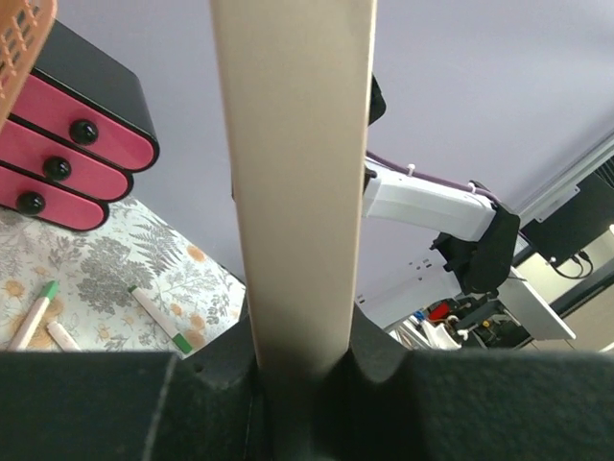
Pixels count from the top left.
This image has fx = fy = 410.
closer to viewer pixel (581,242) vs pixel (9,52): pixel (9,52)
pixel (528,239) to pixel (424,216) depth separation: 20.1 inches
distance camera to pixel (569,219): 37.2 inches
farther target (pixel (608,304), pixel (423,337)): pixel (608,304)
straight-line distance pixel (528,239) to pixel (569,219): 4.0 inches
